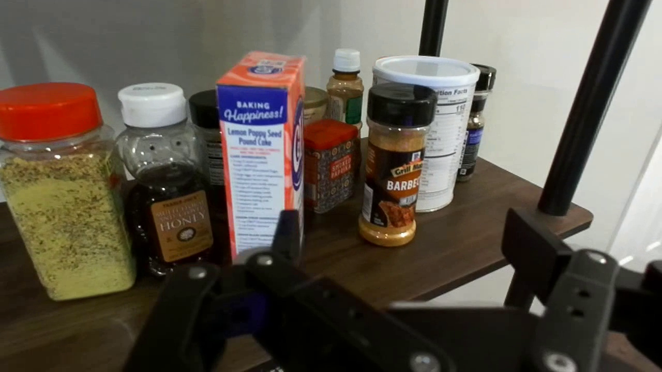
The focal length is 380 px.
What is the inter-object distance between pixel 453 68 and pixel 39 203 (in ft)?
1.167

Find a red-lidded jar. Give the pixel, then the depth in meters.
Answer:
(62, 197), 0.232 meters

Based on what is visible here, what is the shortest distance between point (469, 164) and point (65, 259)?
400 millimetres

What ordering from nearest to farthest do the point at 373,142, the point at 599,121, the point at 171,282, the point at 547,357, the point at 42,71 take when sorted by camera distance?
1. the point at 547,357
2. the point at 171,282
3. the point at 373,142
4. the point at 599,121
5. the point at 42,71

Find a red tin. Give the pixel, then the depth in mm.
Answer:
(331, 165), 371 mm

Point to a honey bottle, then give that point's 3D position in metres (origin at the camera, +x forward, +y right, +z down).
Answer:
(172, 206), at (0.262, -0.111, 0.014)

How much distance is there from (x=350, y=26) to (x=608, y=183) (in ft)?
3.932

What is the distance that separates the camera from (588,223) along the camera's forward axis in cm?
40.2

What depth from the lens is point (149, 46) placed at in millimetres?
494

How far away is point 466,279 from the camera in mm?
322

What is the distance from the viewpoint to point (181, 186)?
0.261 m

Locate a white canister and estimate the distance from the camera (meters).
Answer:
[445,135], 0.357 meters

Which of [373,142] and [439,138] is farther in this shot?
[439,138]

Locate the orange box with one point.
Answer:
(256, 154)

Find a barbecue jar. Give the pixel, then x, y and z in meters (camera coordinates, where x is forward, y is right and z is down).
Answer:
(395,170), at (0.310, 0.051, -0.014)

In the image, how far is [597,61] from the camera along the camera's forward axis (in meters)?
0.335

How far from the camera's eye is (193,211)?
27.3 centimetres

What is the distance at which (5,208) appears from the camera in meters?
0.372

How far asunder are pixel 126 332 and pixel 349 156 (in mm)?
242

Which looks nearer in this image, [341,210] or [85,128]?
[85,128]

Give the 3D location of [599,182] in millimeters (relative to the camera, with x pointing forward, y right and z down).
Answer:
(1290, 902, -14)

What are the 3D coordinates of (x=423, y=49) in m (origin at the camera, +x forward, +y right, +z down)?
(0.530, 0.126, -0.192)

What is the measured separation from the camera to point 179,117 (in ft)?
0.805
